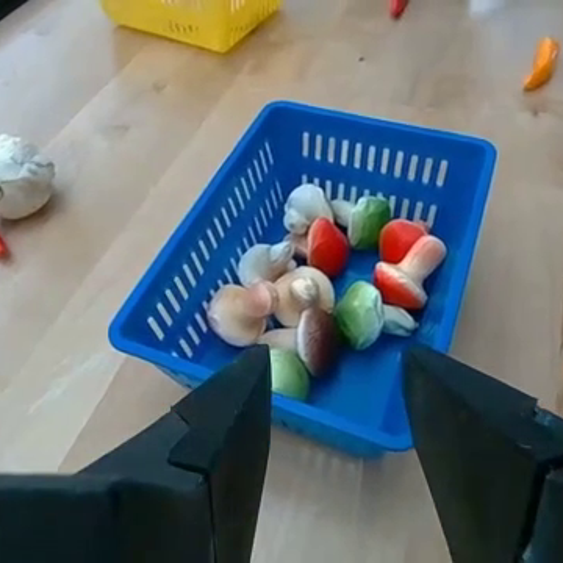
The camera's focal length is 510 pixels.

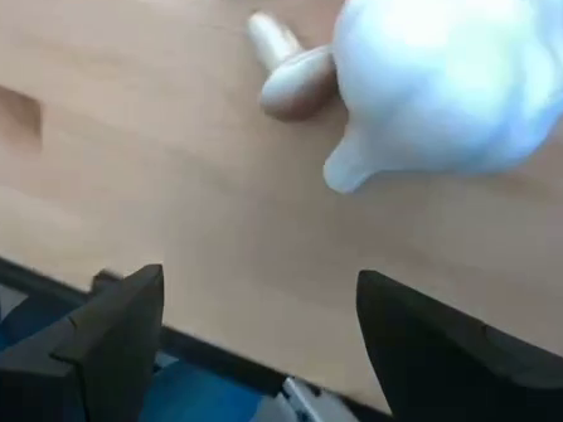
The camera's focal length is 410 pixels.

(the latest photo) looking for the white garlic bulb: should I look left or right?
Right.

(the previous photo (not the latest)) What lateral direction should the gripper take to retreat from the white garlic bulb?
Right.

